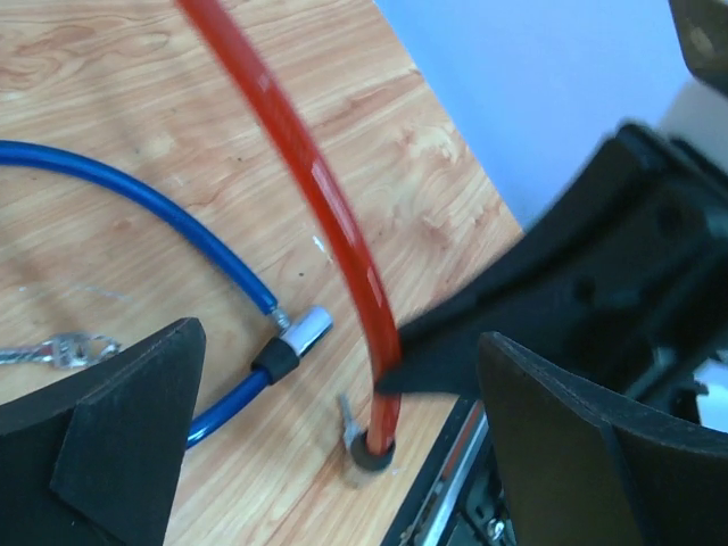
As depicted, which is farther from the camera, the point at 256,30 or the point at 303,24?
the point at 303,24

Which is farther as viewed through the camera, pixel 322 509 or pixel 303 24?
pixel 303 24

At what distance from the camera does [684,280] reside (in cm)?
15.1

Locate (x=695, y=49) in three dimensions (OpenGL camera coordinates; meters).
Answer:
(0.105, 0.071, -0.160)

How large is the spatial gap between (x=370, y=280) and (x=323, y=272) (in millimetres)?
209

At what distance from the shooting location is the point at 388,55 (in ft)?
1.756

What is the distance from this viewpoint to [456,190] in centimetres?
53.7

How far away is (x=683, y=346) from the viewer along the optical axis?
0.166 metres

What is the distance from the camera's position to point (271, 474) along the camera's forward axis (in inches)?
11.37

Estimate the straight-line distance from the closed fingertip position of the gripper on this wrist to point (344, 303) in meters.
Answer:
0.224

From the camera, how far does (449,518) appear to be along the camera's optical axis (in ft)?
1.229

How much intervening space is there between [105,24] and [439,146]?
34.4cm

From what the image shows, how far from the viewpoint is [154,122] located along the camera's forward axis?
312mm

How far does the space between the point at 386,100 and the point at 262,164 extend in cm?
19.4

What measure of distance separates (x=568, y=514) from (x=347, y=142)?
388mm

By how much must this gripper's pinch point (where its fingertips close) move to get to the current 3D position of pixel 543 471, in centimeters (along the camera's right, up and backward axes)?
(4.4, -2.1, 4.8)

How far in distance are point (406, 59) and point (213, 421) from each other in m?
0.455

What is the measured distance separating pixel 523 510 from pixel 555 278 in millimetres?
83

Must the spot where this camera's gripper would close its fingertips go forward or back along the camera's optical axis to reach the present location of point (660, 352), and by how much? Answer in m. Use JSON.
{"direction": "forward", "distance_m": 0.018}

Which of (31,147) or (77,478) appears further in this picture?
(31,147)

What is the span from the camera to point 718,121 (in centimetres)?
16.3

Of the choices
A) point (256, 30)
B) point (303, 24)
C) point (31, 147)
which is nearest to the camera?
point (31, 147)

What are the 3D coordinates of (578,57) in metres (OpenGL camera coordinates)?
(0.237, 0.239, -0.553)

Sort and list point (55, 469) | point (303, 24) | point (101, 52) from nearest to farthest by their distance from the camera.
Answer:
point (55, 469) < point (101, 52) < point (303, 24)

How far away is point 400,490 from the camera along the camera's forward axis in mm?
351

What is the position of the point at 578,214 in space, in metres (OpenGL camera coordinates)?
(0.073, 0.020, -0.171)

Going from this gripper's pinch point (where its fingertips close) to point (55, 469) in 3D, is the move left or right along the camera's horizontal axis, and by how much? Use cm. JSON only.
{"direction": "left", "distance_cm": 3.9}
